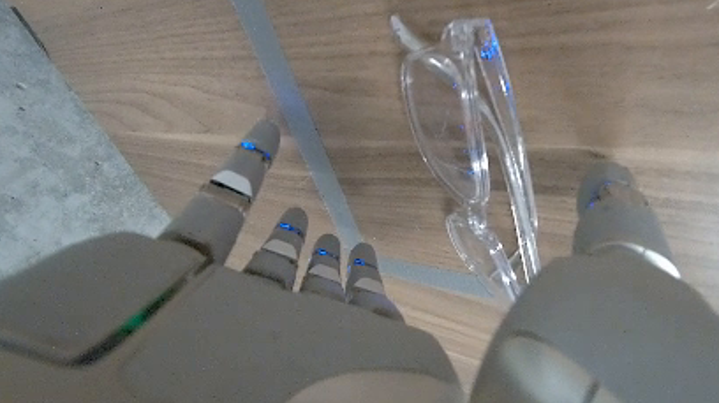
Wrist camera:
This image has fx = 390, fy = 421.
**Which object, the spot at pixel column 415, row 131 or the spot at pixel column 295, row 143, has more distance to the camera?**
the spot at pixel column 295, row 143

**Which object, the spot at pixel column 207, row 88 or the spot at pixel column 531, row 196, has more distance to the camera?**
the spot at pixel column 207, row 88

**Which object, the spot at pixel column 319, row 43 or the spot at pixel column 702, row 159, has more distance to the camera?**
the spot at pixel column 319, row 43

**what depth is the spot at pixel column 118, row 6 at
Report lengths in inches.**
9.1 in

